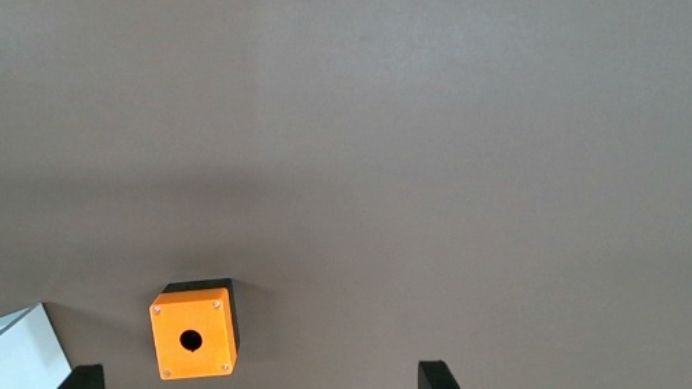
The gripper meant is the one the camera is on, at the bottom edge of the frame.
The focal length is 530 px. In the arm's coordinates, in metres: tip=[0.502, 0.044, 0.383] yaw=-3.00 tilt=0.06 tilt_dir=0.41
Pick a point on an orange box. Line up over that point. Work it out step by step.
Orange box: pixel (192, 317)
Where the gripper would land: (305, 187)
Gap right in the picture ≈ -0.106 m
Gap up in the picture ≈ -0.115 m
Picture right, in the arm's axes = (cos(yaw), sin(yaw)) = (cos(-3.00), sin(-3.00)) = (-0.990, -0.141)
Picture up, in the arm's axes = (-sin(yaw), cos(yaw)) = (0.141, -0.990)
Move = gap right * picture right + gap up * picture up = -0.106 * (-0.990, -0.141) + (-0.115) * (0.141, -0.990) = (0.089, 0.129) m
Target = tip + move = (0.502, 0.044) + (0.089, 0.129) = (0.591, 0.173) m
Length of the move = sqrt(0.089^2 + 0.129^2) = 0.157 m
Already lined up (within 0.02 m)? 0.157 >= 0.02, so no
